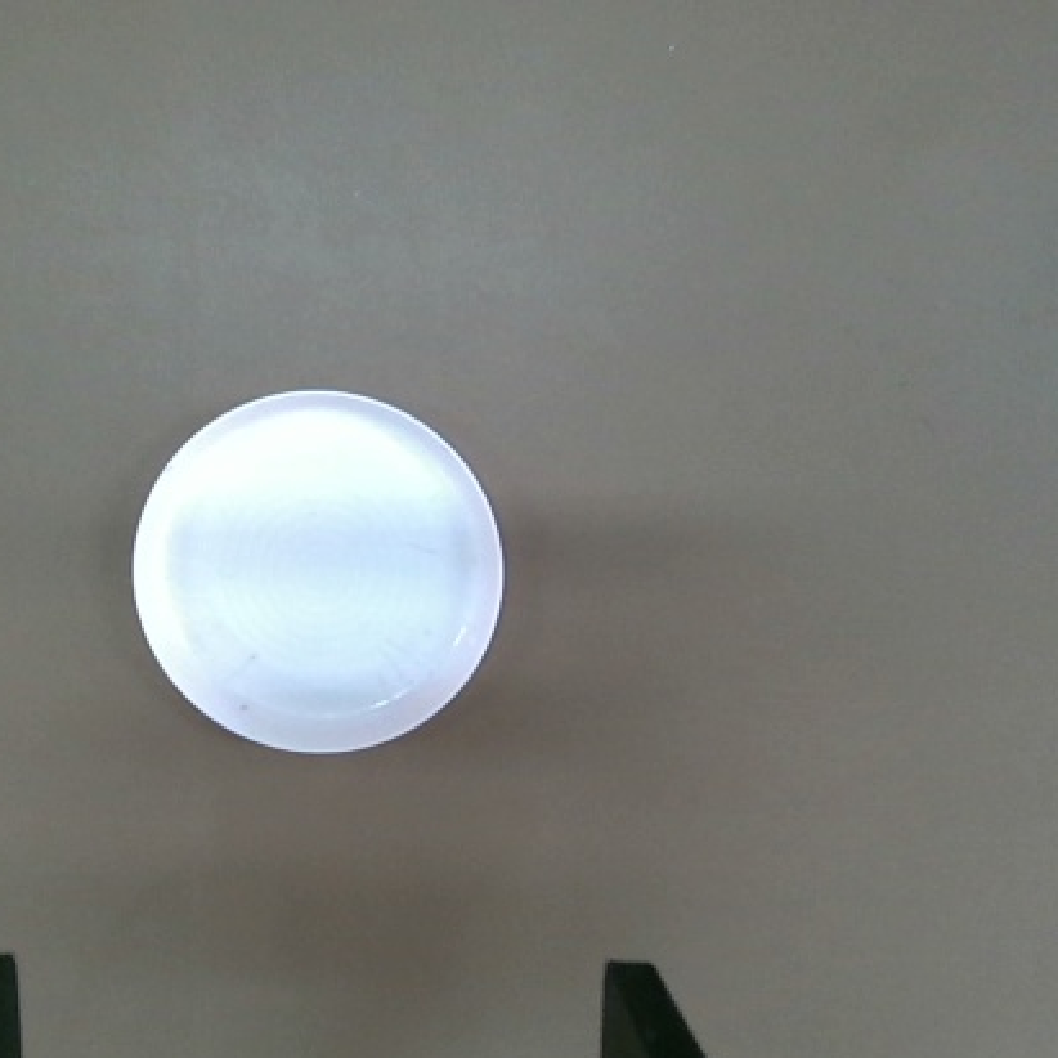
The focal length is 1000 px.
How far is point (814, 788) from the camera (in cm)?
54.9
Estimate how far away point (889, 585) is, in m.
0.523
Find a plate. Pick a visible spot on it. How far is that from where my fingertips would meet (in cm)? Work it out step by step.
Where the fingertips would meet: pixel (319, 984), depth ≈ 16.4 cm
Plate: pixel (317, 559), depth ≈ 51.2 cm
Ahead = object depth − fingertip depth = 51.2 − 16.4 = 34.8 cm
Right of the fingertips ≈ -2.3 cm
Down from the fingertips ≈ -9.1 cm
Distance = √(ahead² + right² + down²) = √(34.8² + (-2.3)² + (-9.1)²) = 36.0 cm
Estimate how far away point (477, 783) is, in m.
0.546
